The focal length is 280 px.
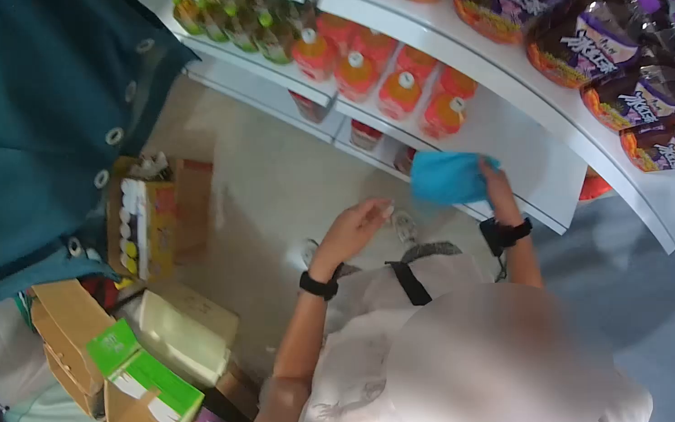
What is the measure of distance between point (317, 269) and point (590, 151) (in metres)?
0.449

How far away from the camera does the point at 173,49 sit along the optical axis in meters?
0.869

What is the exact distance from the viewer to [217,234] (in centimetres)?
140.9

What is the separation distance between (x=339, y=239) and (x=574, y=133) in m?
0.380

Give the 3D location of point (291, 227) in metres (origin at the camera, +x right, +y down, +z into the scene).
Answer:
(-0.224, 0.081, 1.358)

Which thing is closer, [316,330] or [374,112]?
[316,330]

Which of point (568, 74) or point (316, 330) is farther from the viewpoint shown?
point (316, 330)

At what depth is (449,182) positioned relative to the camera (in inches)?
18.47

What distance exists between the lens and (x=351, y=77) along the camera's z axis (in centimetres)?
60.1

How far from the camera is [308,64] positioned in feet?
2.007

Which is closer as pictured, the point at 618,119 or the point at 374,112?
the point at 618,119

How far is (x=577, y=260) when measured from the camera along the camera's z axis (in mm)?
731

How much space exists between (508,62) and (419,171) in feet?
0.863

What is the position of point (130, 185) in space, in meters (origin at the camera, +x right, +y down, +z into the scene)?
(-0.828, -0.081, 0.882)

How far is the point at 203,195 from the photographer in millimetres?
1272

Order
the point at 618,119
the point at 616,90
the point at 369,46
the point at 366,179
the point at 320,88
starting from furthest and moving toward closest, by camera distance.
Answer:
the point at 366,179 > the point at 320,88 > the point at 369,46 > the point at 618,119 > the point at 616,90

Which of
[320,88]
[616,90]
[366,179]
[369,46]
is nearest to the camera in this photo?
[616,90]

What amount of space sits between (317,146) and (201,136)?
60.0 cm

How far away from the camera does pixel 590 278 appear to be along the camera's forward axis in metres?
0.682

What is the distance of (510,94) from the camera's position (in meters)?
0.277

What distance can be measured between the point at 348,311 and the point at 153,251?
86.9 cm

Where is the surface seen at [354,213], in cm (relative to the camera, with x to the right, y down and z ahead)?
(2.7, 0.5, 43.4)

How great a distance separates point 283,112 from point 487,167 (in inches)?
37.65
